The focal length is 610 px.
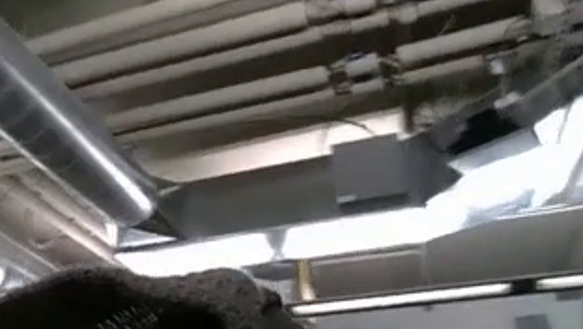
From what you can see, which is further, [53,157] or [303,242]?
[303,242]

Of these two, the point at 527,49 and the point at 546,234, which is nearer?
the point at 527,49

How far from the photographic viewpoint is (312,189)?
3032mm

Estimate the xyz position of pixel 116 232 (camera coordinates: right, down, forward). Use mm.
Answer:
(-912, 352, 3041)

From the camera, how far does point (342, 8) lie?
2.36m

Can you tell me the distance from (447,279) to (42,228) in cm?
316.7

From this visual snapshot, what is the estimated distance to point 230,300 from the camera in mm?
98

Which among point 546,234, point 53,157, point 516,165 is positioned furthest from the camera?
point 546,234

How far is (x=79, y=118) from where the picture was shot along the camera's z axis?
7.640 ft

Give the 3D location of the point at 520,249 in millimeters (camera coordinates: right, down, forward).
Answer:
(1610, 629, 4712)

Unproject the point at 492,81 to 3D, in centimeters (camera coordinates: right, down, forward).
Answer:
(83.9, -34.8, 286.9)

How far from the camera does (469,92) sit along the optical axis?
2.95m

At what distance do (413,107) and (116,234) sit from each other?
62.98 inches

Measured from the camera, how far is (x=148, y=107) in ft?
9.18

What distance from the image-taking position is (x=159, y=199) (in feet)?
9.77

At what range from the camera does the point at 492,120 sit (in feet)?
9.09

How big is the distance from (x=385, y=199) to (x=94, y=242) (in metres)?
2.00

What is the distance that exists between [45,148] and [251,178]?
116.3cm

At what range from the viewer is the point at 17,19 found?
8.052ft

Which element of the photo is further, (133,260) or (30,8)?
(133,260)

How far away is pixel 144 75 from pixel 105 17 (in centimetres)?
30.3

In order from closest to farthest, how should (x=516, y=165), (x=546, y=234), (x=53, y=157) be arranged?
(x=53, y=157) → (x=516, y=165) → (x=546, y=234)

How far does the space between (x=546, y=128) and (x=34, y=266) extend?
316.1 centimetres
